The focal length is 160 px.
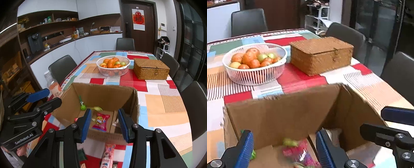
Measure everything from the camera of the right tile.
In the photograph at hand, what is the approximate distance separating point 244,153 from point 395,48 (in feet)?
5.506

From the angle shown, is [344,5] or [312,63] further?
[344,5]

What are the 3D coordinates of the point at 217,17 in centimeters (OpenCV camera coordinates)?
(-105.4, -80.9, 150.5)

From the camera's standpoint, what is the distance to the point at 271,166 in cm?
29.0

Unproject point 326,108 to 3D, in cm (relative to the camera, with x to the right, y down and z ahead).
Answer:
(3.5, 5.2, 33.4)

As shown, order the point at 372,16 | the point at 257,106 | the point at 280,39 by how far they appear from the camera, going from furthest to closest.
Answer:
the point at 372,16, the point at 280,39, the point at 257,106

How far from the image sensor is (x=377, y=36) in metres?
1.643

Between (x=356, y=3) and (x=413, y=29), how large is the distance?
1824 millimetres

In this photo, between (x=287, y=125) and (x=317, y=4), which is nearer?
(x=287, y=125)

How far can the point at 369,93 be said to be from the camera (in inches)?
21.73

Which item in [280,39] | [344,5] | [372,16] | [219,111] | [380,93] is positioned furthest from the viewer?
[344,5]

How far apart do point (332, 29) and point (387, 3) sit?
0.876 m

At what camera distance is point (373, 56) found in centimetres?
176.8

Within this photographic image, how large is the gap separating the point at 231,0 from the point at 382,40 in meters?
1.819

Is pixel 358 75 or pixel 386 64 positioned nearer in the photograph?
pixel 358 75

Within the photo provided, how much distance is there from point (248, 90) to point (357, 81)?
0.415 m

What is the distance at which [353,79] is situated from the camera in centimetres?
62.5

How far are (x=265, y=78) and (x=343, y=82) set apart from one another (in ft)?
0.957

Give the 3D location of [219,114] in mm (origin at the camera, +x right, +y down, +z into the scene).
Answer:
(-265, 89, 403)

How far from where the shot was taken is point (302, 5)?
220.6 cm

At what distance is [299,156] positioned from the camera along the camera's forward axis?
1.027ft

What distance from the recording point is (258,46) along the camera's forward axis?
0.693 metres

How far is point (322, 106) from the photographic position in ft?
1.065
